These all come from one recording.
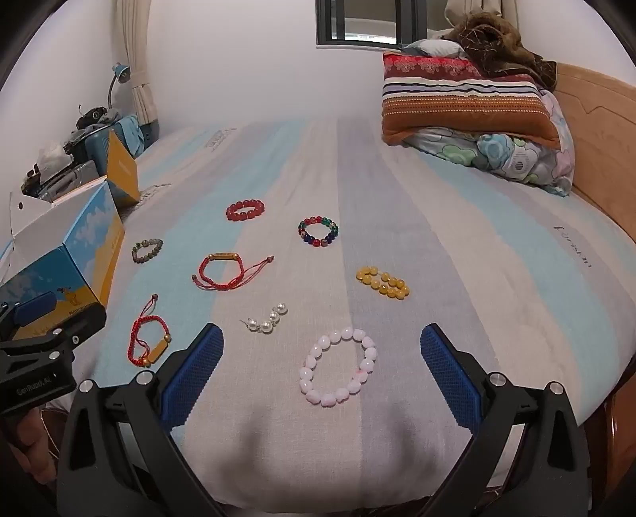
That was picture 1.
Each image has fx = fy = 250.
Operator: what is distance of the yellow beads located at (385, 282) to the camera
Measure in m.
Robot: 0.273m or so.
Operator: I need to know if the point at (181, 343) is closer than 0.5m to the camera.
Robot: Yes
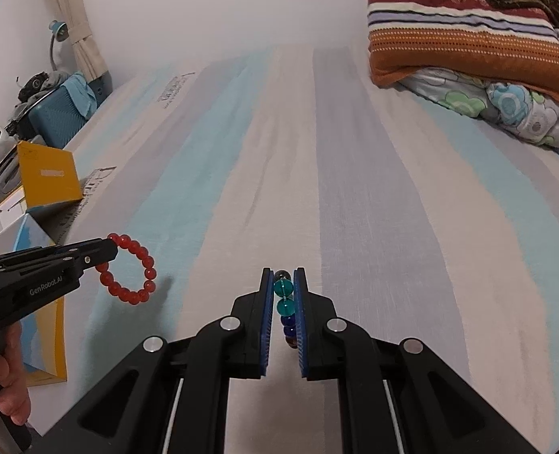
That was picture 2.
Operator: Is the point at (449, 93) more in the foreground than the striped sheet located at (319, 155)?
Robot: No
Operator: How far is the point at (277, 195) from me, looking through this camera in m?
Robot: Maybe 0.353m.
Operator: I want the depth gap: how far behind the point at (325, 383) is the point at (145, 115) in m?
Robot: Around 0.496m, I think.
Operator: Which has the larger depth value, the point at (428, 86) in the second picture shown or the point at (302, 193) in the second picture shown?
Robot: The point at (428, 86) in the second picture shown lies farther out.
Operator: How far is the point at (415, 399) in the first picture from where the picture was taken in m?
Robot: That's 0.169m.
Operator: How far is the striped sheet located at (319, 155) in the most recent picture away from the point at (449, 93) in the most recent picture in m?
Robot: That's roughly 0.466m.
